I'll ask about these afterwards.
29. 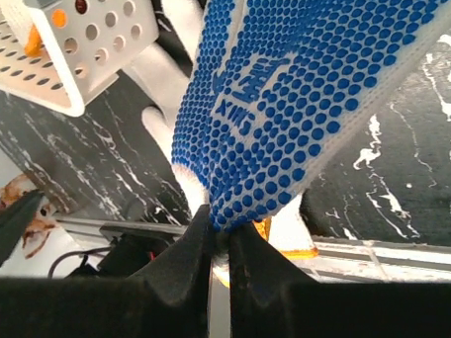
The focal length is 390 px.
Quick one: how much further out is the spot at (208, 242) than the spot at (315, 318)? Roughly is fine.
75 mm
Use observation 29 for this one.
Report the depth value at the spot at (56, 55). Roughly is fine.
188 mm
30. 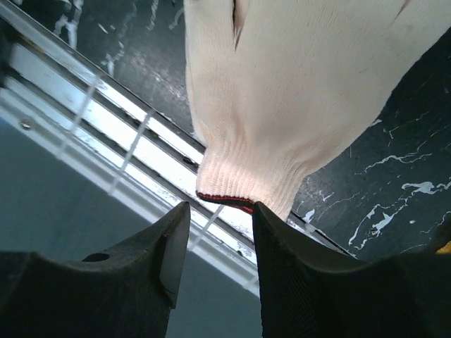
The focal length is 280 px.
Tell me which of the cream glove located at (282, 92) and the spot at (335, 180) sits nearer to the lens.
the cream glove located at (282, 92)
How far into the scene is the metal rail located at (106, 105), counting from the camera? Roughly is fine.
220 mm
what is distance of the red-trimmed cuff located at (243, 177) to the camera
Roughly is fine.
199 mm
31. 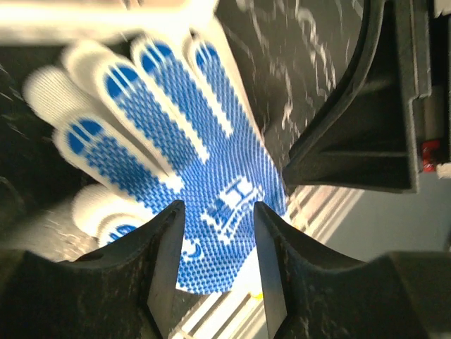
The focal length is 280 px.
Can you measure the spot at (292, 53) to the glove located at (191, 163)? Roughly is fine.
136 mm
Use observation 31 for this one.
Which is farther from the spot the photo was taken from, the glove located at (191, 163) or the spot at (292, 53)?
the spot at (292, 53)
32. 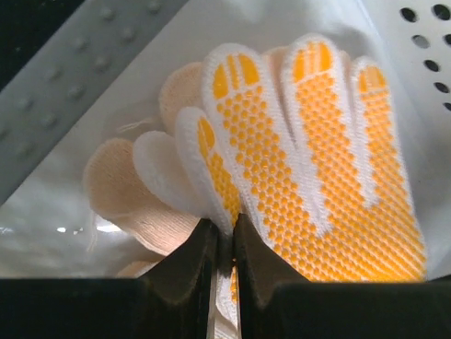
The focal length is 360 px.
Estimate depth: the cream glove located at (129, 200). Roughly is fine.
134 mm
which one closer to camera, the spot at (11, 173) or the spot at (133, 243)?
the spot at (11, 173)
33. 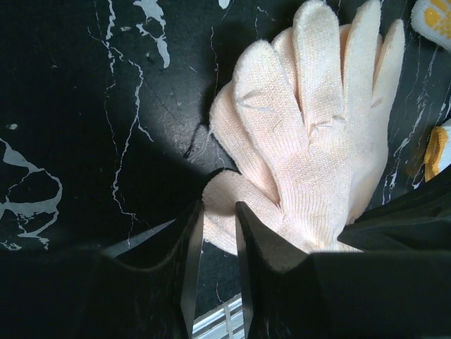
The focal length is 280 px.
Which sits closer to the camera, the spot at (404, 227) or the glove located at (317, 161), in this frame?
the glove located at (317, 161)
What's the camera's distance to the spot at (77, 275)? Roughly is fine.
32 mm
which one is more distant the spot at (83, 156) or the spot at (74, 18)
the spot at (83, 156)
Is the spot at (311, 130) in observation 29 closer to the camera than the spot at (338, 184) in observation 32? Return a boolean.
true
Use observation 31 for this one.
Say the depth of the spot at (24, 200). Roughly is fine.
148 mm
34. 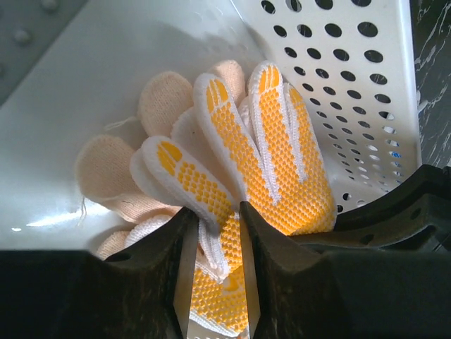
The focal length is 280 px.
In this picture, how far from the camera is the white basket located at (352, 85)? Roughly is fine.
148 mm
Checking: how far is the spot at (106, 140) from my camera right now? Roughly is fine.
130 mm
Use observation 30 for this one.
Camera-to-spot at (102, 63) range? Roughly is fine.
206 mm
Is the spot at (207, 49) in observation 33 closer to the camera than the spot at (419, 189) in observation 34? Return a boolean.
true
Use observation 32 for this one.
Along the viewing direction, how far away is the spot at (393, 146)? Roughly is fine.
162 mm
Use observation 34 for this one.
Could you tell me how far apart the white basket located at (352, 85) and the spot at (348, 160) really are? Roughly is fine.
108 mm
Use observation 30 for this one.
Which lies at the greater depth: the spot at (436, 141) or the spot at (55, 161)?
the spot at (55, 161)
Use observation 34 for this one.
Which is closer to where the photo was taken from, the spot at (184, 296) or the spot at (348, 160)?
the spot at (184, 296)
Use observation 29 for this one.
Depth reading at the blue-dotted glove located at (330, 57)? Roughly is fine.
116 mm
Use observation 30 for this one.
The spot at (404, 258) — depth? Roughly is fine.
33 mm
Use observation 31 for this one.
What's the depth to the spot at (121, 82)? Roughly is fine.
153 mm
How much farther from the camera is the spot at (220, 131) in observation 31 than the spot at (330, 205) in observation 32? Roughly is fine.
45 mm
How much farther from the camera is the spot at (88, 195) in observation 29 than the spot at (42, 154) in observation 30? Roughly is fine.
333 mm
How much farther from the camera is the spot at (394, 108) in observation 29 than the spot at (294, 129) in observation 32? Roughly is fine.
53 mm
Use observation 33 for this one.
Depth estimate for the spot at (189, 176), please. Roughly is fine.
141 mm
